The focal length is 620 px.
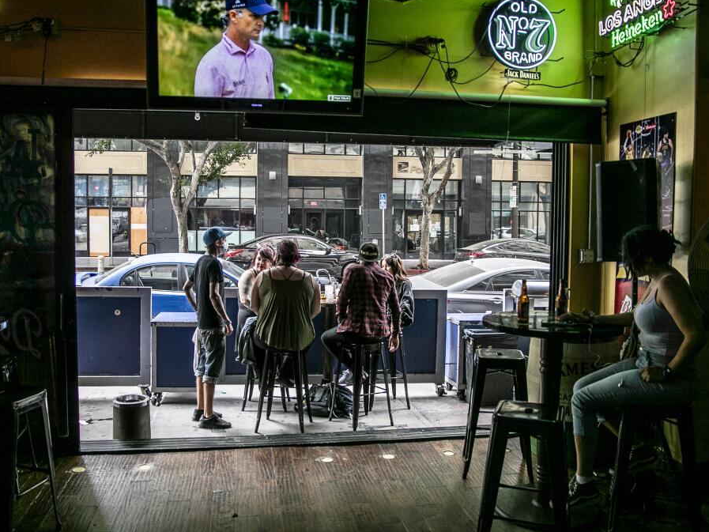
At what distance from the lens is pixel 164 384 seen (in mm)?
6079

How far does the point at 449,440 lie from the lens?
194 inches

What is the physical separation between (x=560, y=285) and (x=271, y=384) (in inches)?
102

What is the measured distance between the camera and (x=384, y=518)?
3.62 meters

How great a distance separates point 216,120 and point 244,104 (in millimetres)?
1035

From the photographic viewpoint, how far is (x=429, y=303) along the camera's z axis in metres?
6.69

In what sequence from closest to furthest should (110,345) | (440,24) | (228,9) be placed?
(228,9) < (440,24) < (110,345)

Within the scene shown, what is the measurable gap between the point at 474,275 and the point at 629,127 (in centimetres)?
439

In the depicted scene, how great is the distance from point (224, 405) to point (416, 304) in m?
2.25

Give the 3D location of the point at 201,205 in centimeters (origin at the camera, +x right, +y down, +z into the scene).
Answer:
(-549, -215, 2191)

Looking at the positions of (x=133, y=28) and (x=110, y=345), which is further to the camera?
(x=110, y=345)

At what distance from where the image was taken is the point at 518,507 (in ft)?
11.9

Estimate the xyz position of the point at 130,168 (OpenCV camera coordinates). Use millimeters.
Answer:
(-7905, -3435, 21531)

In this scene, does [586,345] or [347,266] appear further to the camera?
[347,266]

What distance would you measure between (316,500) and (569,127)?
135 inches

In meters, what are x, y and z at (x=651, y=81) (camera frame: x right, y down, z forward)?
(2.16, -1.35, 4.55)

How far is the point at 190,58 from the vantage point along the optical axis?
3.85 meters

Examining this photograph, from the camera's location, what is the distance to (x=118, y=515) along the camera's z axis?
3.59 meters

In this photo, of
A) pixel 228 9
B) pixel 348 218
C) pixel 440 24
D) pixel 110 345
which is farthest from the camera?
pixel 348 218

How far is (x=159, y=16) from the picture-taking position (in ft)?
12.2

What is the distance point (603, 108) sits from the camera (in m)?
5.07

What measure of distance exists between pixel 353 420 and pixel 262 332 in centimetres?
106

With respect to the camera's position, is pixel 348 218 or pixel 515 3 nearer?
pixel 515 3
